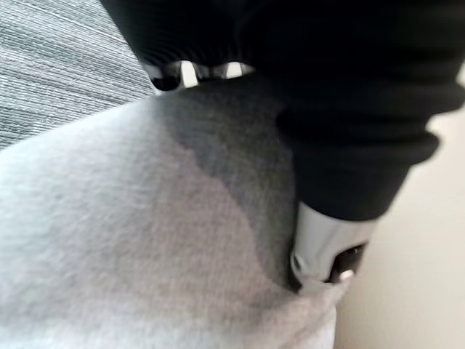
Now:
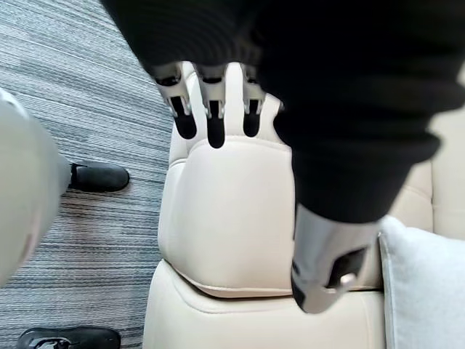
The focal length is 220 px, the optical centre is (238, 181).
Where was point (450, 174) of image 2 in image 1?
out of view
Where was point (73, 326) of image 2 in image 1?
out of view
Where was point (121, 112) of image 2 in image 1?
[88, 85]
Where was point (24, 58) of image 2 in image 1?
out of view
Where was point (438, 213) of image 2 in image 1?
out of view
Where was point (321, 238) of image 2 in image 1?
on the gripper
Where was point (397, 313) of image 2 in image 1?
out of view
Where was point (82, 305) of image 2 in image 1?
out of view
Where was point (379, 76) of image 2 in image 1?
on the gripper
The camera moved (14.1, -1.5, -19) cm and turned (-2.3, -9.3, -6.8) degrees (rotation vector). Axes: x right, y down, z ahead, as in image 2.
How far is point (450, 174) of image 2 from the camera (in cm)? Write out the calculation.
Same point in image 1: out of view, so can't triangulate
Estimated depth ≈ 54.0 cm
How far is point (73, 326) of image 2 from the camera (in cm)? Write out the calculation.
Same point in image 1: out of view, so can't triangulate
Estimated depth ≈ 49.6 cm
